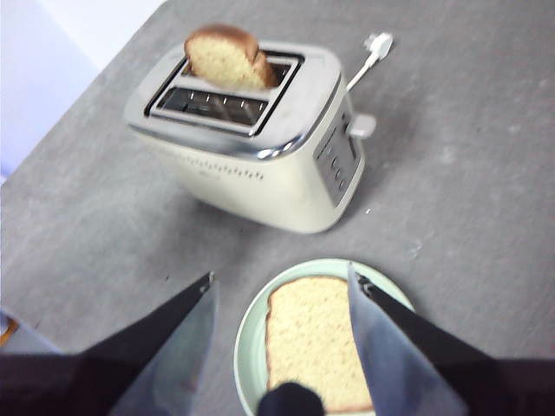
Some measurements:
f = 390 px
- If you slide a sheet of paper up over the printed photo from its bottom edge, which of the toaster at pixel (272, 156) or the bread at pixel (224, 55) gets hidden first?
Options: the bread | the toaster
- the toaster
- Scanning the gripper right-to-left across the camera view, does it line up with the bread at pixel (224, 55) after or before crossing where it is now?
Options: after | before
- after
